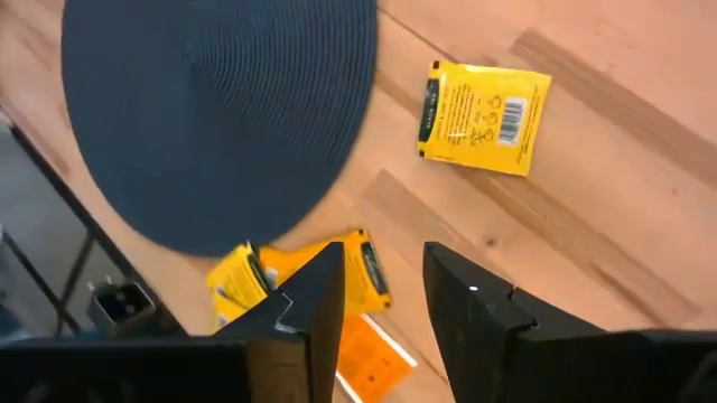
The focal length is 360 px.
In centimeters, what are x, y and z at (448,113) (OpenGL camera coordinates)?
(6.2, 5.8, -24.6)

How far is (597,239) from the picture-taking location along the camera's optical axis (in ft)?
0.74

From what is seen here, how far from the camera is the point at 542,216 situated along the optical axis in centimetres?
23.5

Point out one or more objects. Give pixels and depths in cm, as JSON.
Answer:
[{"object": "black disc", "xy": [217, 106], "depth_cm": 33.0}, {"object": "orange sachet", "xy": [372, 361], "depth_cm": 29.4}]

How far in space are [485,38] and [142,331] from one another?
1.360ft

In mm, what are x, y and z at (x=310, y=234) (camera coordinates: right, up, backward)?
(-38, -30, -308)

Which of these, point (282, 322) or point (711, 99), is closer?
point (282, 322)

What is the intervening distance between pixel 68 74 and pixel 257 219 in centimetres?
30.1

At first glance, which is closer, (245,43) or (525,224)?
(525,224)

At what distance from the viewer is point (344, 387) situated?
1.023 feet

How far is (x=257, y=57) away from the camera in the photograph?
12.12 inches

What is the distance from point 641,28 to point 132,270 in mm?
493

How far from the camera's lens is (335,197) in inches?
11.60

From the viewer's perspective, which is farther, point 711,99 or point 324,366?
point 711,99

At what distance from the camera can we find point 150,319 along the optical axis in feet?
1.24

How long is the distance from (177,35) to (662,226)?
1.339ft

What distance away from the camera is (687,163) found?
0.20 meters

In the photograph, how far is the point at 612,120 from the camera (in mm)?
214
